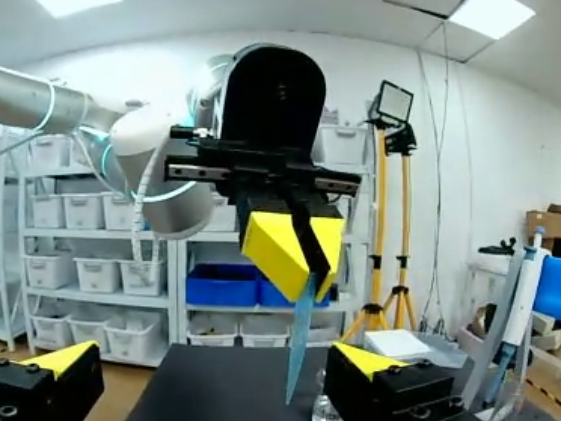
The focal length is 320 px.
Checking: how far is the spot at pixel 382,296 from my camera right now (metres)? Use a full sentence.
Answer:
Measured from the camera, the spot at pixel 382,296 is 2.39 meters away.
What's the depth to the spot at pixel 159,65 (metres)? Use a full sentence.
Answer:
Measured from the camera, the spot at pixel 159,65 is 2.31 meters away.
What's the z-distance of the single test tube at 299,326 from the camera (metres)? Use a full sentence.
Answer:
The camera is separated from the single test tube at 299,326 by 0.13 meters.
